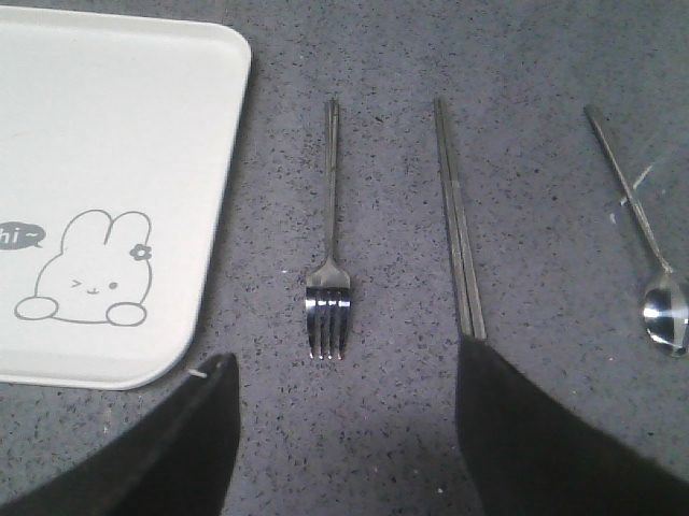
Operator: Tell me the distance between the camera and the surface at (440,129). In m, please. Round it.
Robot: 0.36 m.
Operator: What depth would a depth sensor at the camera report for the surface at (106,46)? In m, please. Round it.
Robot: 0.39 m.
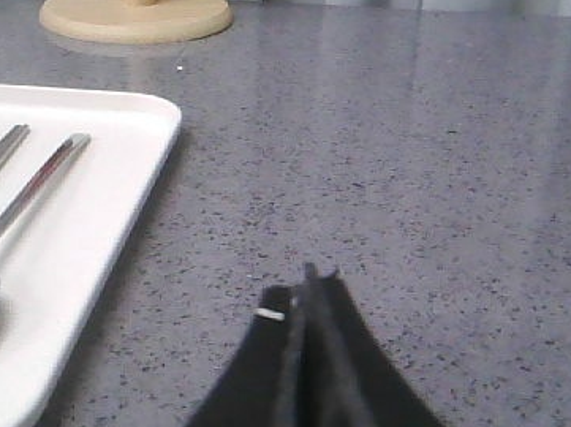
Operator: Tell me the distance between the camera and the surface at (480,299). In m, please. Round it.
Robot: 0.29 m.
Operator: What depth would a depth sensor at the camera report for the surface at (364,397)? In m, please. Round it.
Robot: 0.08 m.
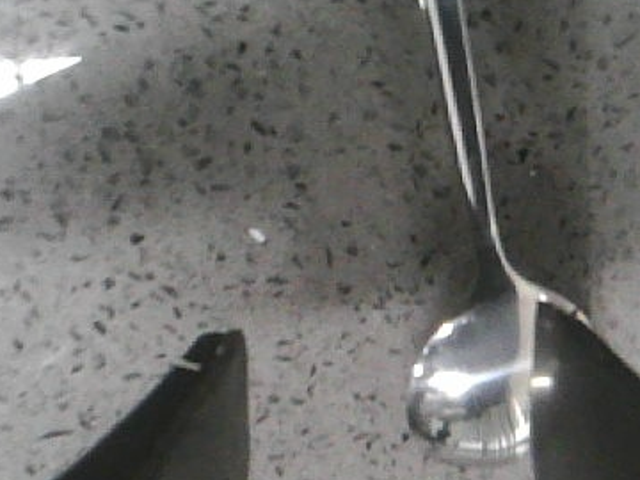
Operator: Tell me the distance between the camera and the surface at (349,440). In m, please. Round it.
Robot: 0.17 m.
Operator: What depth would a depth sensor at the camera report for the surface at (86,212)? In m, please. Round it.
Robot: 0.14 m.
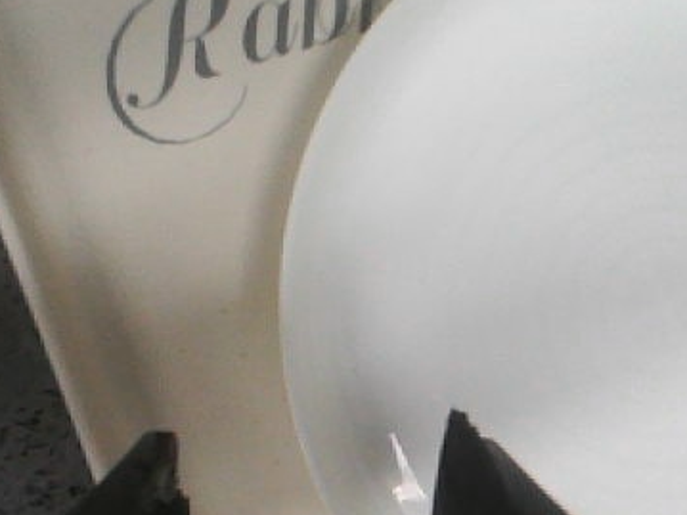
Operator: Tell me the distance between the camera and the surface at (421,125). In m, please. Round it.
Robot: 0.20 m.
Operator: What depth would a depth sensor at the camera report for the surface at (414,196)? In m, please. Round it.
Robot: 0.20 m.
